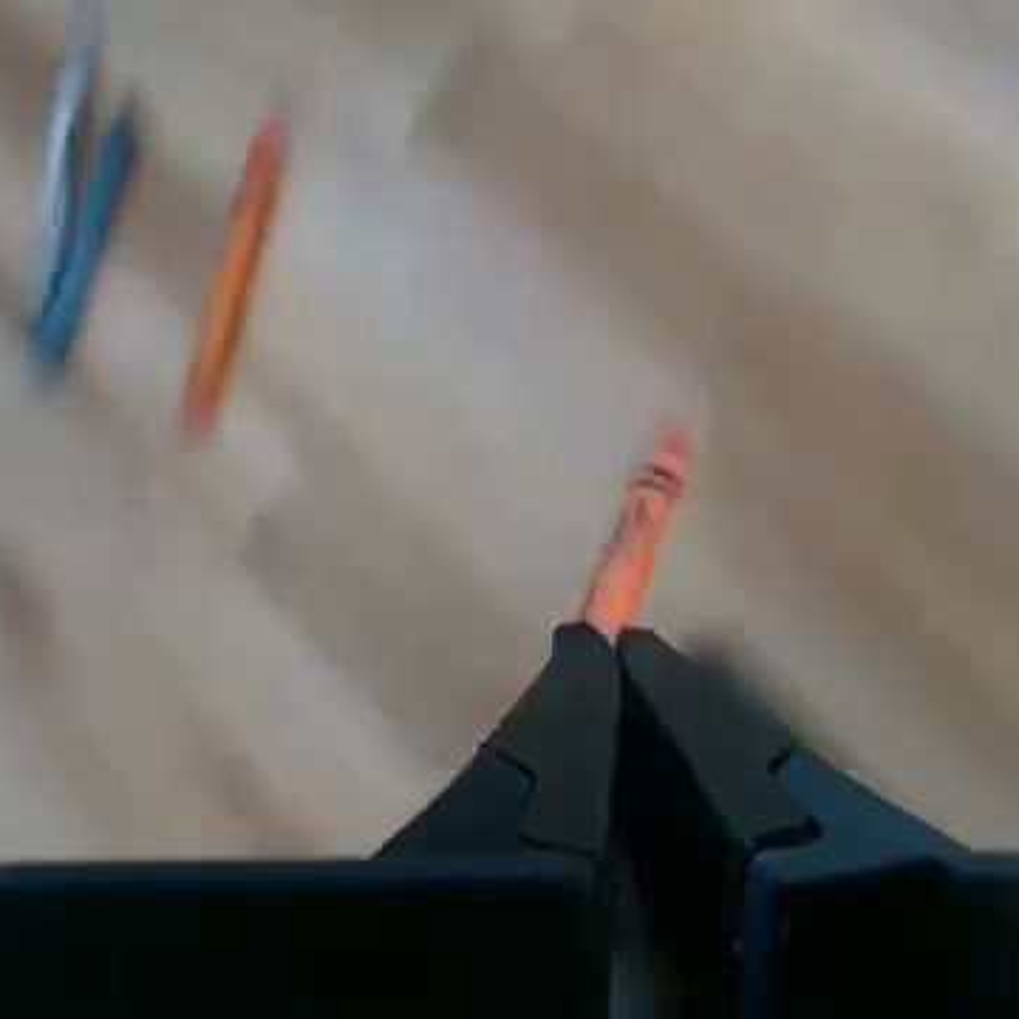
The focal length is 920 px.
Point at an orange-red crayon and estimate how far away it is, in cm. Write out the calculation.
Location: (250, 208)
Opposite edges: (194, 436), (273, 120)
Size in the image = √((273 − 194)² + (436 − 120)²) = 326 px
Actual size ≈ 9.5 cm
Depth = focal length × actual size ÷ size in the image = 920 × 9.5 ÷ 326 = 26.8 cm
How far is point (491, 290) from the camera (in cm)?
24.4
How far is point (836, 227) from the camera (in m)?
0.214
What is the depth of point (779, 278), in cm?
21.9
